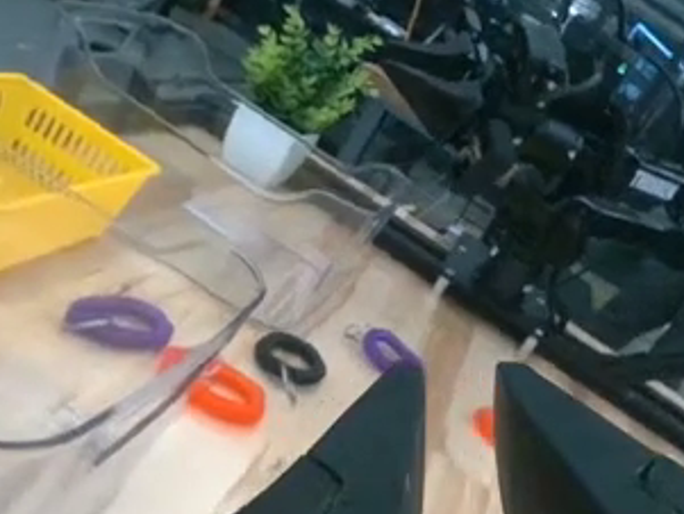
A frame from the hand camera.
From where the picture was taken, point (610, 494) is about 65 mm away.
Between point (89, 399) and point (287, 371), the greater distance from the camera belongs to point (287, 371).
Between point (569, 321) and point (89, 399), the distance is 566 mm.
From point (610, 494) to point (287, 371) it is 408 mm.
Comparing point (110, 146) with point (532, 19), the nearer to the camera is point (110, 146).
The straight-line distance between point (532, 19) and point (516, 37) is 27 mm.
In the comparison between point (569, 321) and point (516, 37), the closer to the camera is point (516, 37).
